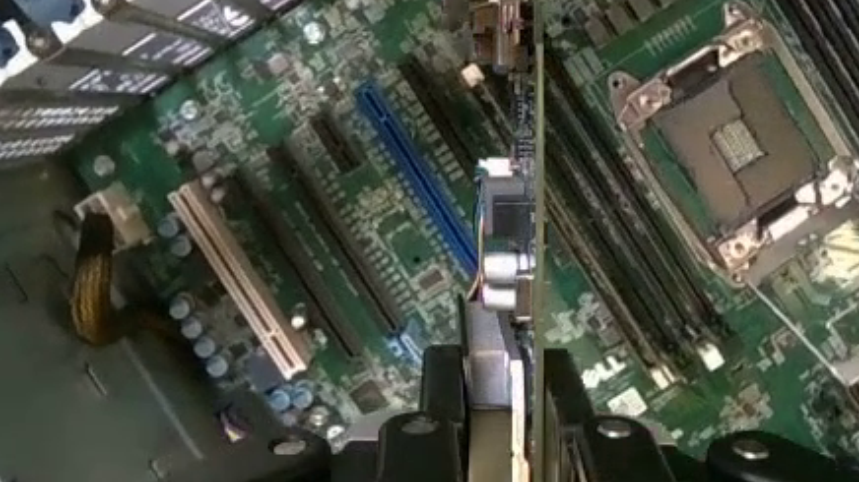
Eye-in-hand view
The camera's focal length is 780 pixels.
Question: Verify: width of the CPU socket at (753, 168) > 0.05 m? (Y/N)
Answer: Y

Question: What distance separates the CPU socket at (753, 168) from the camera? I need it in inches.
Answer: 12.2 in

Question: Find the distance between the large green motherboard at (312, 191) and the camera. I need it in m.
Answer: 0.303 m

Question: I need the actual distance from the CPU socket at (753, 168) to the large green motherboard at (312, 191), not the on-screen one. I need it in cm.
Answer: 17.6 cm

